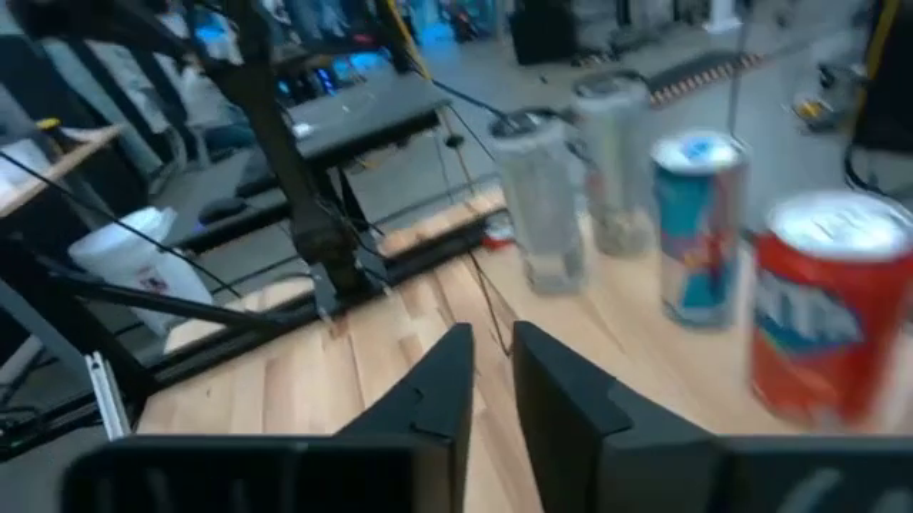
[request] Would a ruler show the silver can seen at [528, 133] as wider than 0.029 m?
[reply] Yes
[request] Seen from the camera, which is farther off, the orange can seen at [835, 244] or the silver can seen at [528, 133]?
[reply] The silver can is further.
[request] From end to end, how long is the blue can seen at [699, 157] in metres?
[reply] Roughly 0.138 m.
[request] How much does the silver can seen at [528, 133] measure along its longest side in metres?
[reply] It's about 0.162 m long.
